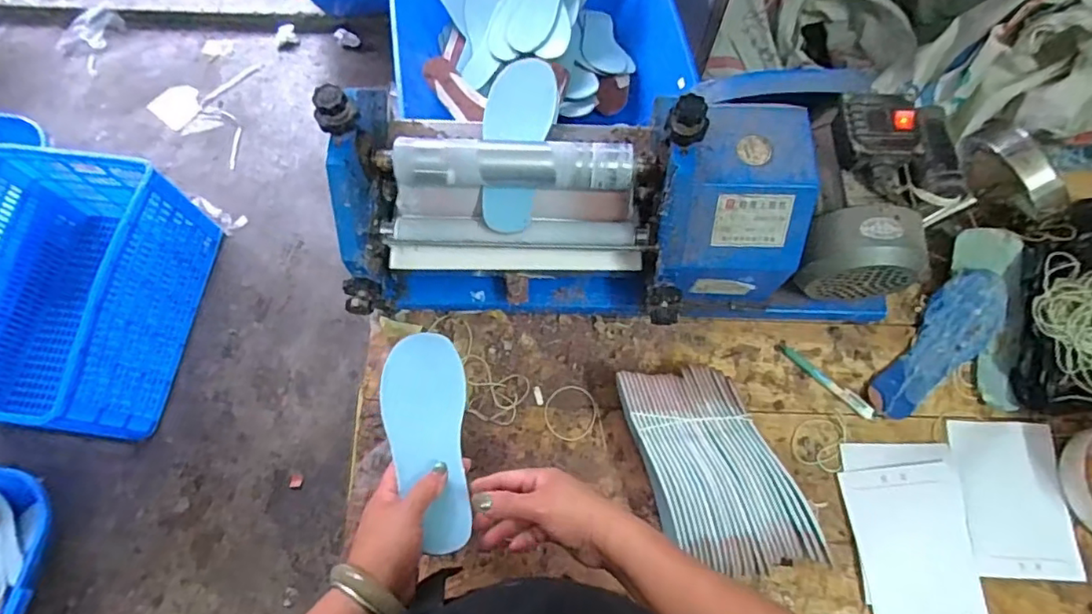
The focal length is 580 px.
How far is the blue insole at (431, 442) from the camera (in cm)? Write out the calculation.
Edge pixels: (422, 332), (431, 556)
Physical span parallel to the image plane ≈ 21.1 cm
Span in pixels = √((431 - 422)² + (556 - 332)²) = 224 px
Distance from the camera = focal length · physical span / span in pixels = 580 · 21.1 / 224 = 54.6 cm
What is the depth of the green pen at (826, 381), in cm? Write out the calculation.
Edge pixels: (779, 343), (873, 417)
Physical span parallel to the image plane ≈ 15.5 cm
Span in pixels = √((873 - 779)² + (417 - 343)²) = 120 px
Distance from the camera = focal length · physical span / span in pixels = 580 · 15.5 / 120 = 74.9 cm
